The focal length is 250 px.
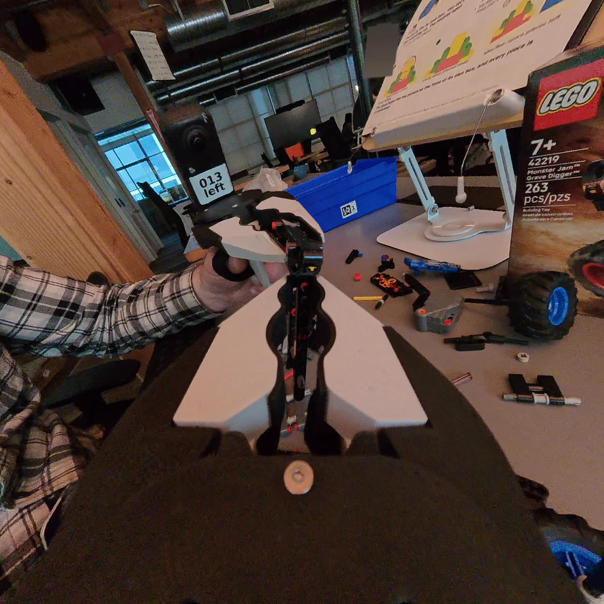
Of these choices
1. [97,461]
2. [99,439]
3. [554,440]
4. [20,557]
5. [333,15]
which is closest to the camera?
[97,461]

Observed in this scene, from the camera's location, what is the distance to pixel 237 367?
0.255ft

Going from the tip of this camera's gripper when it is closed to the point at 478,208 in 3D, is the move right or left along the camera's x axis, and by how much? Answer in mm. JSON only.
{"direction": "right", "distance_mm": 325}

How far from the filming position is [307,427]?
8.59 inches

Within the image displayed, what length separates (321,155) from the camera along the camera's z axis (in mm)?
4421

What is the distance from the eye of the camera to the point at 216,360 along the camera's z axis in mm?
79

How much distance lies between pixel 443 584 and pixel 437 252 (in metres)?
0.41

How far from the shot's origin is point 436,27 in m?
0.35

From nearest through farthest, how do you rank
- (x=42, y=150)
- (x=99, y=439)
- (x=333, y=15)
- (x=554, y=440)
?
(x=554, y=440), (x=99, y=439), (x=42, y=150), (x=333, y=15)

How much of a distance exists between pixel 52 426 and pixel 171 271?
3.91 metres

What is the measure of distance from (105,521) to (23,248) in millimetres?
849

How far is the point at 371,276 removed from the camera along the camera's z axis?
0.40 metres

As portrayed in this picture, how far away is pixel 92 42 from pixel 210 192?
5.54 meters

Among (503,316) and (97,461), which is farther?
(503,316)

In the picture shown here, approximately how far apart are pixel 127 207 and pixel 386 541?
19.859 feet

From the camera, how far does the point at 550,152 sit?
7.11 inches

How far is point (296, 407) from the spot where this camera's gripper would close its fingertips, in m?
0.14

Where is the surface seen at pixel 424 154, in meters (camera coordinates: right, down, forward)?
(1.191, -1.429, 2.458)

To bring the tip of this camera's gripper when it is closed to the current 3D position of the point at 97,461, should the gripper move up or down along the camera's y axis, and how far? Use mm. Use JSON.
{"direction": "down", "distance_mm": 49}

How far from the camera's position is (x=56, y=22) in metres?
3.33

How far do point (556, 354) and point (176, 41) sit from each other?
5.36 meters

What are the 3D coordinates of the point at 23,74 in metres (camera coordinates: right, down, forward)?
(-3.684, -3.006, 3.352)

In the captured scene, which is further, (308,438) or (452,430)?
(308,438)

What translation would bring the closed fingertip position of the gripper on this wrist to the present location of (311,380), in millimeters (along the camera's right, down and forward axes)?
(10, 96, 111)

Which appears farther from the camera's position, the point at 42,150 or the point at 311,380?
the point at 42,150

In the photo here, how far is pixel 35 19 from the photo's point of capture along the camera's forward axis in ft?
10.55

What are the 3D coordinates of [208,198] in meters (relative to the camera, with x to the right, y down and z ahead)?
(-0.097, -0.109, 0.265)
